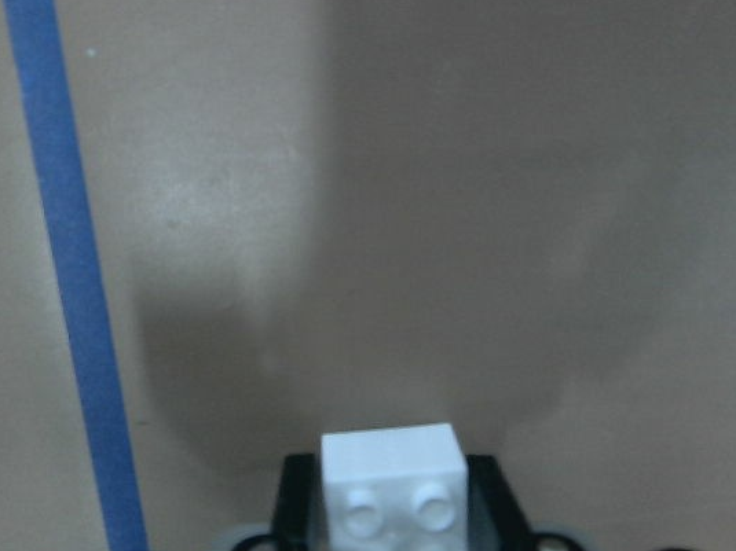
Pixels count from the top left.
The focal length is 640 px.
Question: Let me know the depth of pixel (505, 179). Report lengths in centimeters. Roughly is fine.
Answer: 15 centimetres.

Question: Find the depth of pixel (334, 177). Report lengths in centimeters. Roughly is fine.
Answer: 14 centimetres.

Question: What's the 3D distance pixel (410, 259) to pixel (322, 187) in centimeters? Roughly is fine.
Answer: 3 centimetres.

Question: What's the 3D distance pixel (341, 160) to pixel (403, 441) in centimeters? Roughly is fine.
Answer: 7 centimetres.

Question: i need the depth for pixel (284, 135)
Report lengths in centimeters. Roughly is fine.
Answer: 14 centimetres.

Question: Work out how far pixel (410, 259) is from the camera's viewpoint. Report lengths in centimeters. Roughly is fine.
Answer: 15 centimetres.

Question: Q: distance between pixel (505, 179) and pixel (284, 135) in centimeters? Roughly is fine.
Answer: 5 centimetres.

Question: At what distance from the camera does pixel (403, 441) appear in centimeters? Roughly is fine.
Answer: 16 centimetres.

